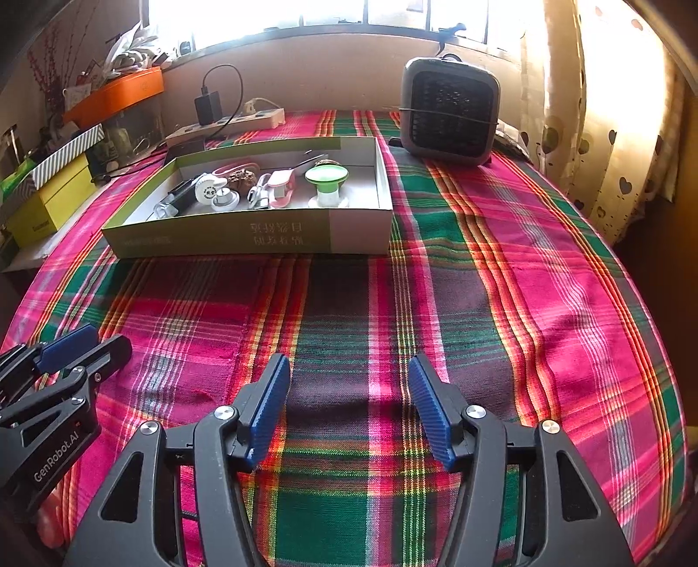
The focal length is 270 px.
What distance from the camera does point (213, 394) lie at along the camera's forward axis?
0.371ft

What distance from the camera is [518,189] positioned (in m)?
0.257

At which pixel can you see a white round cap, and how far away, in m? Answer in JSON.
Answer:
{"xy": [208, 188], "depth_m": 0.210}

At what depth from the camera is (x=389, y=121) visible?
0.425m

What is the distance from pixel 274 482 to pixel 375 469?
43 millimetres

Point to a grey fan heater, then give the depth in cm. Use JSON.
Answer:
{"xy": [449, 111], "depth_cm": 23.4}

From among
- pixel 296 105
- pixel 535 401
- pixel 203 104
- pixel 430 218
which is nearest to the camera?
pixel 535 401

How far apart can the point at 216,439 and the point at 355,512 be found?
0.214 ft

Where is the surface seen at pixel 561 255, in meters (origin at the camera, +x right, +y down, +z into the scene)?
(0.192, -0.034, 0.182)

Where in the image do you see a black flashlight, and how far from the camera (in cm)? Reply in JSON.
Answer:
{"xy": [175, 201], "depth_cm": 20.0}

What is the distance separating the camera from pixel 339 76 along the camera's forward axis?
0.449 m

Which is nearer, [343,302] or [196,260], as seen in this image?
[343,302]

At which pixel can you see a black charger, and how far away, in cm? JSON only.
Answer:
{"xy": [208, 107], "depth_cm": 37.5}

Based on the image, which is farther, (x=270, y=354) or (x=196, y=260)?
(x=196, y=260)

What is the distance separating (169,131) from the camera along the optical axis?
49.7cm

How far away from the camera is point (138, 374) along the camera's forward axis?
11.6 centimetres

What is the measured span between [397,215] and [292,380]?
0.149m

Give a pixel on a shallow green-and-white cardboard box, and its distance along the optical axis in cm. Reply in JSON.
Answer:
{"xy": [244, 238], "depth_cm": 16.4}

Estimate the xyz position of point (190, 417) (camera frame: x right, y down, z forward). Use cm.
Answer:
(-7.6, 6.1, 10.5)

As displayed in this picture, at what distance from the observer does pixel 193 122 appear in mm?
494

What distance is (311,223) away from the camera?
0.156 metres

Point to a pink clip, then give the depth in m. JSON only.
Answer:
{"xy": [282, 186], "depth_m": 0.197}

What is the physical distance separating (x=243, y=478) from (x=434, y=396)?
0.086 metres
